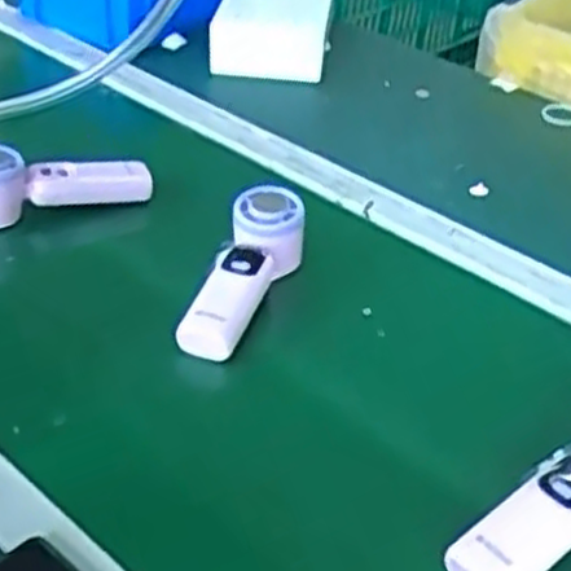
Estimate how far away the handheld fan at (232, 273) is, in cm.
76.1
